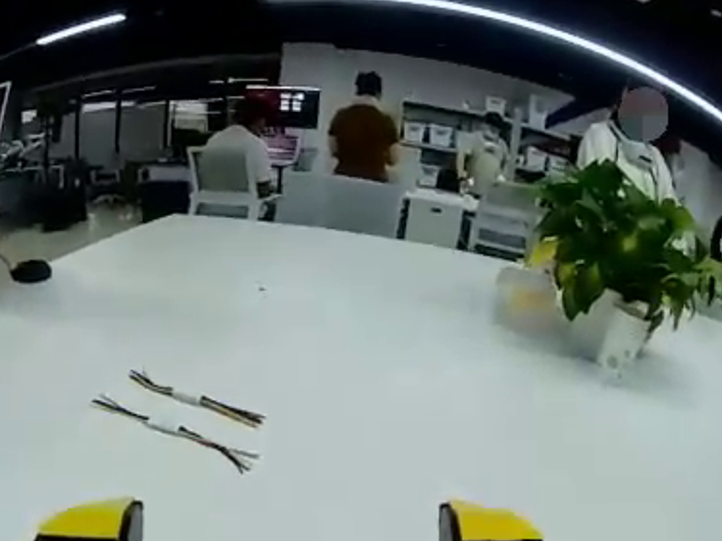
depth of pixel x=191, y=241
approximately 37.9 inches
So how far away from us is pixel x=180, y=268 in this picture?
approximately 29.8 inches
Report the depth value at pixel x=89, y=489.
approximately 9.0 inches
